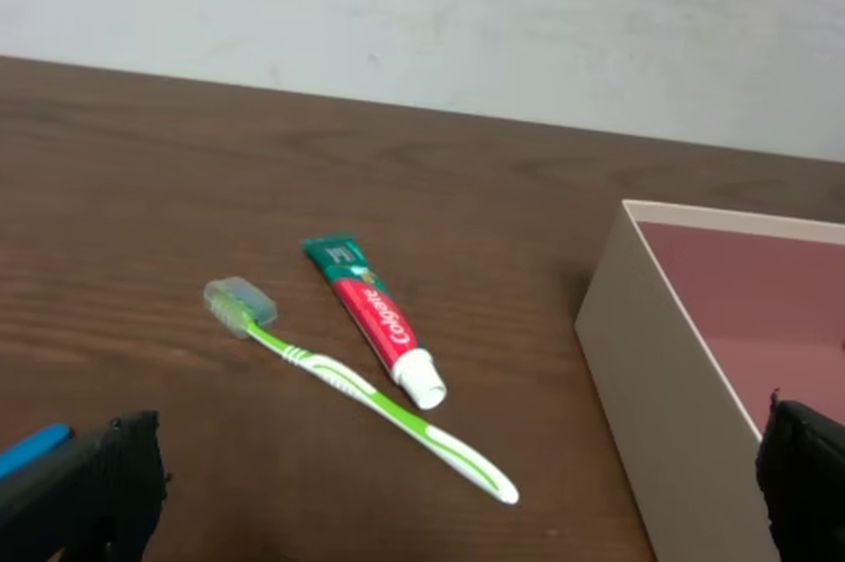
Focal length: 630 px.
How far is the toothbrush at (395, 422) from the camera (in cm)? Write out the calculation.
Real size ≈ 18.6 cm
Opposite edges: (210, 284), (501, 502)
Size in the image = √((501 − 210)² + (502 − 284)²) = 364 px
Distance from the camera = focal length × real size / size in the image = 630 × 18.6 / 364 = 32.2 cm
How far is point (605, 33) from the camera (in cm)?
58.7
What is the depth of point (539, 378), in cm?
33.8
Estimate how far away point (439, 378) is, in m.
0.304
